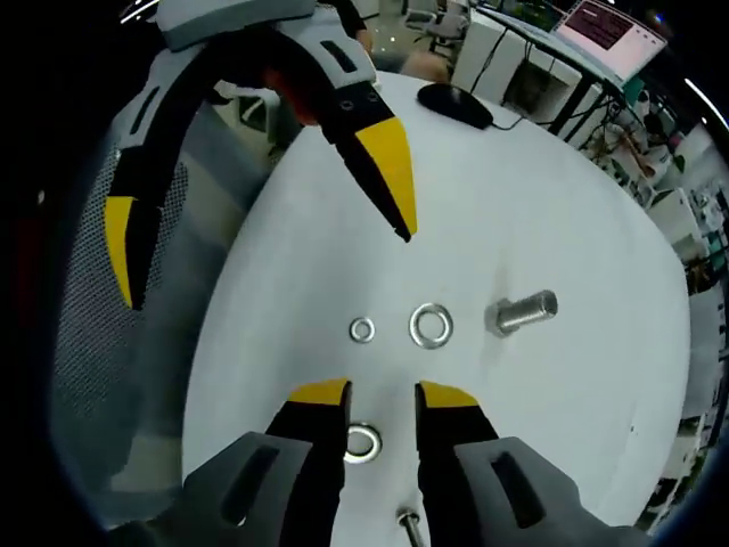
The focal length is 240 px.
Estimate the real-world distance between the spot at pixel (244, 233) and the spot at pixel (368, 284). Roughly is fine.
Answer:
Approximately 124 millimetres
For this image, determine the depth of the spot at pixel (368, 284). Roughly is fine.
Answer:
Approximately 190 millimetres
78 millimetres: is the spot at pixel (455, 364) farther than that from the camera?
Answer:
Yes
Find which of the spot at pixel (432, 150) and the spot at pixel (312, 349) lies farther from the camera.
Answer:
The spot at pixel (432, 150)
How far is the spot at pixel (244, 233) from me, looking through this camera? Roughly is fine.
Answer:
Approximately 198 millimetres
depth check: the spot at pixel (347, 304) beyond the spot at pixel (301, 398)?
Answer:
Yes
